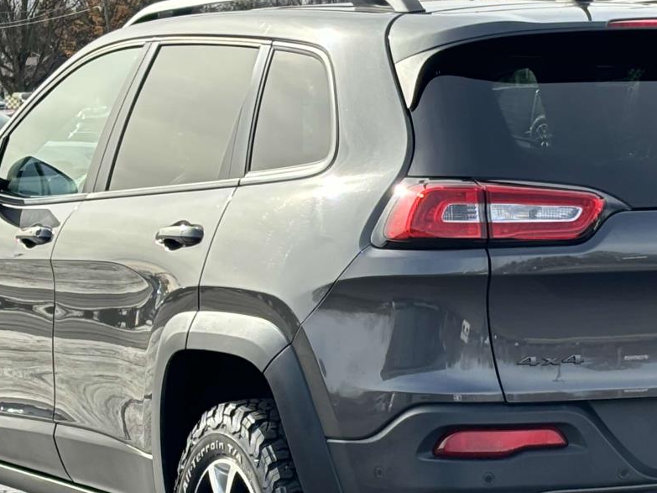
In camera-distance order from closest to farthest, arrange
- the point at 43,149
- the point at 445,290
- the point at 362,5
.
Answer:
the point at 445,290
the point at 362,5
the point at 43,149

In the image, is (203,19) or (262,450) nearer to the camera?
(262,450)

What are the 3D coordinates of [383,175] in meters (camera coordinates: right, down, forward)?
(0.13, -0.16, 4.39)

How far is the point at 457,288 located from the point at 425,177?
27 centimetres

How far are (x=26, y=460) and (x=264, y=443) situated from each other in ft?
5.48

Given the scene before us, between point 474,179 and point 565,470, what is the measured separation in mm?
680

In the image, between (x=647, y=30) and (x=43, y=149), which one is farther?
(x=43, y=149)

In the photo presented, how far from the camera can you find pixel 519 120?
4.40m

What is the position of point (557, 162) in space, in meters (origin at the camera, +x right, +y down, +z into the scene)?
(0.52, -0.19, 4.34)

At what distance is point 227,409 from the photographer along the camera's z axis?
188 inches

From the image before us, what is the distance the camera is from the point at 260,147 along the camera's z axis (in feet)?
16.3

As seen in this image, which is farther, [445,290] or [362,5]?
[362,5]

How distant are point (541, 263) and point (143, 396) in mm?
1409

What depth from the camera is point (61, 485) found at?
588 cm

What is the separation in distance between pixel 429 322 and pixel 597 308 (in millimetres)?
385

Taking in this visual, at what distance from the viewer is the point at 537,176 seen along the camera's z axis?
14.1ft

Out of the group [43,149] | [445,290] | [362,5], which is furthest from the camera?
[43,149]

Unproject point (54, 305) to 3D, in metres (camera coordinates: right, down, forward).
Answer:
(-0.81, 0.17, 5.73)

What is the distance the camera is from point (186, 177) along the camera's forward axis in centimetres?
524

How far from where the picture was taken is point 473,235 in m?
4.24

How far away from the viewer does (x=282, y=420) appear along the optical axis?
451cm

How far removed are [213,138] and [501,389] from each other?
1342 millimetres

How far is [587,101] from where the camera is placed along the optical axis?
4.46 meters
